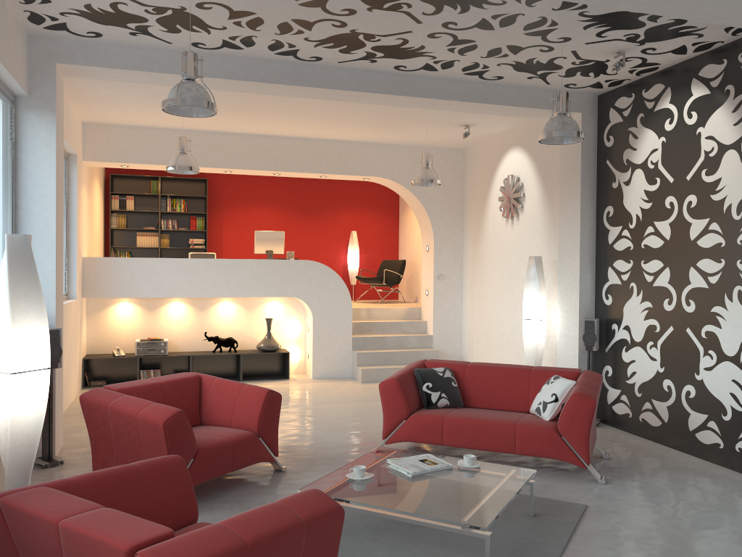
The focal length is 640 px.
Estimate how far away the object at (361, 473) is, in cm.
405.9
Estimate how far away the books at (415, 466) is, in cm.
428.9
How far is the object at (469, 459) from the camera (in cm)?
432.3
